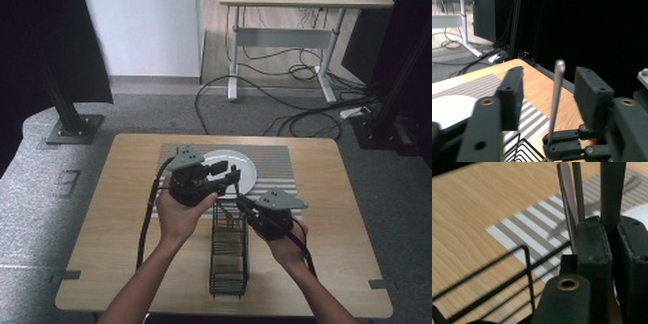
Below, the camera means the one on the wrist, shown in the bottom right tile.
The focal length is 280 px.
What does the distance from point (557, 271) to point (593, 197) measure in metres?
0.170

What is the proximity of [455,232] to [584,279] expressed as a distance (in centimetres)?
35.4

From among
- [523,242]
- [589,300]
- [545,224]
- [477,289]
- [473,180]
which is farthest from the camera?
[473,180]

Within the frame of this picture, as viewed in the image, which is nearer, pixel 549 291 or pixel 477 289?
pixel 549 291

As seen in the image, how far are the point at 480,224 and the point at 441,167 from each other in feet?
3.176

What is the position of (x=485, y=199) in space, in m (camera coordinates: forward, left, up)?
(0.457, 0.084, 0.069)

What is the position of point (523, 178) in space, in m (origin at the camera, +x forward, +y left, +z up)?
(0.501, 0.027, 0.116)

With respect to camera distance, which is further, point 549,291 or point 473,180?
point 473,180

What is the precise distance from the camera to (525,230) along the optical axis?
15.62 inches

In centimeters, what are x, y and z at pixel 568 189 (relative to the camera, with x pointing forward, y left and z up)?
(18.1, -1.9, 3.5)

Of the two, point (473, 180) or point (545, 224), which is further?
point (473, 180)

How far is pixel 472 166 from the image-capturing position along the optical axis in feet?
1.763

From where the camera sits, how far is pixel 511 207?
1.439 ft

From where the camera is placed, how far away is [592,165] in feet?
1.741

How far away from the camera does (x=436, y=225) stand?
0.415 metres

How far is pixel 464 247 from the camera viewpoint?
380mm

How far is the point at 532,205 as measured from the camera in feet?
1.443

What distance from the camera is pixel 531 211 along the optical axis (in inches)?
16.87

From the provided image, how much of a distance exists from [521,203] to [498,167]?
0.125 metres

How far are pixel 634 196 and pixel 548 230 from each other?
0.546 ft

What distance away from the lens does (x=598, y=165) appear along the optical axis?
530 millimetres

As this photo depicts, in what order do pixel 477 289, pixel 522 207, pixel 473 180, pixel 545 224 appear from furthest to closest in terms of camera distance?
pixel 473 180 → pixel 522 207 → pixel 545 224 → pixel 477 289
